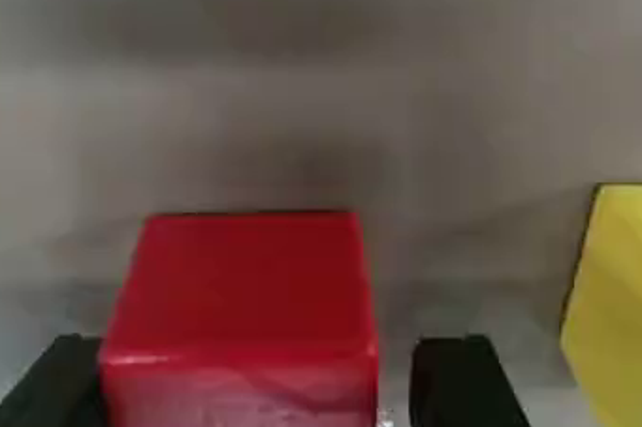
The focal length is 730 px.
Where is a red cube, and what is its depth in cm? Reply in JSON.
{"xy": [240, 343], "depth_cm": 12.3}
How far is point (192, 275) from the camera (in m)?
0.142
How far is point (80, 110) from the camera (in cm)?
15.6
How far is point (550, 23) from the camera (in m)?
0.154
